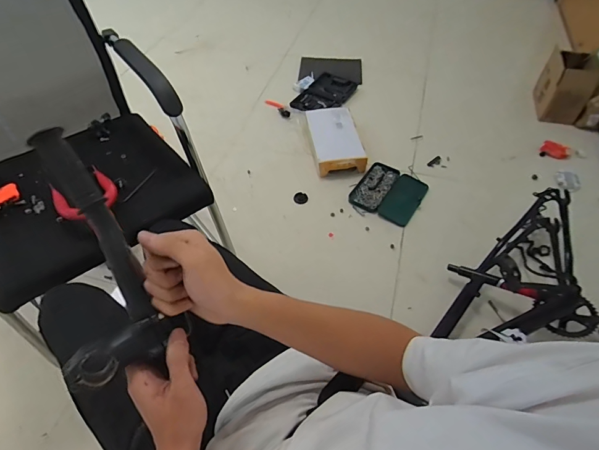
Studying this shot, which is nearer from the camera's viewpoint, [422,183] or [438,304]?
[438,304]

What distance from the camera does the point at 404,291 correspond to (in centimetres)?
121.2

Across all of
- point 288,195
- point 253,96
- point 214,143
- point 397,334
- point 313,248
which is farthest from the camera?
point 253,96

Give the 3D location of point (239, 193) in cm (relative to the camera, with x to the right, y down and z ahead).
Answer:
(-22.9, -12.1, 144.5)

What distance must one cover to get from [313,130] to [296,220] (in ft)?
1.58

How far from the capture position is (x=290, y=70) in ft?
6.61

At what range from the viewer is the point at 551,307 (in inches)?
43.33

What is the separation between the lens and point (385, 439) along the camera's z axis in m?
0.32

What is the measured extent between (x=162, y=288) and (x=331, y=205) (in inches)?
44.08

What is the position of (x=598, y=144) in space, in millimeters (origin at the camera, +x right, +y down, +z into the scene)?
(1259, -340, 1598)

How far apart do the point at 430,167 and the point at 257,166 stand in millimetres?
742

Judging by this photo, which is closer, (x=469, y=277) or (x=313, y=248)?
(x=469, y=277)

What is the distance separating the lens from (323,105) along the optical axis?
1.85 m

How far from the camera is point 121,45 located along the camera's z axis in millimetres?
909

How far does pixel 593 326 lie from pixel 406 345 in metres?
1.02

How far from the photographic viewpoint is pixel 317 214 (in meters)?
1.43

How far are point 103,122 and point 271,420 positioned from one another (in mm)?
904

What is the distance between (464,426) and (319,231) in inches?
43.22

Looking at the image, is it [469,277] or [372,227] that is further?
[372,227]

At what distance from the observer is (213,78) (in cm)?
201.3

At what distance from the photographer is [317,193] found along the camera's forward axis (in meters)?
1.50

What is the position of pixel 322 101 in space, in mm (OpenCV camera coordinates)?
(111, -604, 1859)

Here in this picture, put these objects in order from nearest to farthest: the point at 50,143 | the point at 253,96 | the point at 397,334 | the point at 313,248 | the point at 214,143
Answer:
the point at 50,143
the point at 397,334
the point at 313,248
the point at 214,143
the point at 253,96
